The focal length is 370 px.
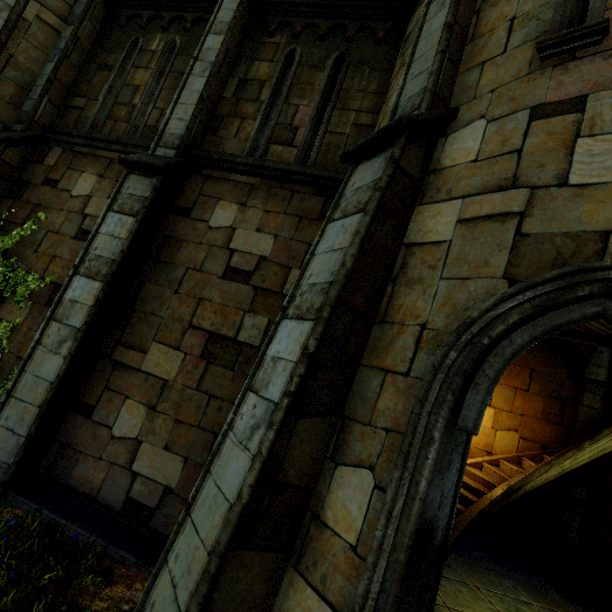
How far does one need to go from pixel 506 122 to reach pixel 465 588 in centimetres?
776

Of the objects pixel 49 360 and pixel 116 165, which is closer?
pixel 49 360

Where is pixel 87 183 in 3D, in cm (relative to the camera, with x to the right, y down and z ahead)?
(-416, -235, 718)

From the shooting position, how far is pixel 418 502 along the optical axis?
2547 millimetres

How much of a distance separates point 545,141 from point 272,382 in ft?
10.2

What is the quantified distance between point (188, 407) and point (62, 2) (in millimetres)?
9011

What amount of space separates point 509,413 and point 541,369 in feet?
5.01

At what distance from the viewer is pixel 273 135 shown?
6659mm

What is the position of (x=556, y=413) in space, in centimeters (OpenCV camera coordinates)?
(670, 287, 992)

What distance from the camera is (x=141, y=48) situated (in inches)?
314

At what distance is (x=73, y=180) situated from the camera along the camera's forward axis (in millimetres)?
7278

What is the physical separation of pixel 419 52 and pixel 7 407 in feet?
23.7

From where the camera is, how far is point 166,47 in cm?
777

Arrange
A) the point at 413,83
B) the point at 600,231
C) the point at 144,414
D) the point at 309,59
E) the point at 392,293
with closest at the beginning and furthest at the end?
the point at 600,231, the point at 392,293, the point at 413,83, the point at 144,414, the point at 309,59

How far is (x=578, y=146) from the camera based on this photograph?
2.90 meters

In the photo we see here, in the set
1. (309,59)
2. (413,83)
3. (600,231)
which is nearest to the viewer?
(600,231)

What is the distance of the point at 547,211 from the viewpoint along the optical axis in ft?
9.34

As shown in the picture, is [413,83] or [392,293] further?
[413,83]

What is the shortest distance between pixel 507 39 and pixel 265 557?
5.45 m

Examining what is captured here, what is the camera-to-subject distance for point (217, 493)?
3.21m

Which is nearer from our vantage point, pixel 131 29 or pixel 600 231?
pixel 600 231

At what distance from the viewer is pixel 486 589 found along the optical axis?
7119mm

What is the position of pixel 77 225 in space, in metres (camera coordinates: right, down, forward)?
(-4.15, -1.47, 6.87)
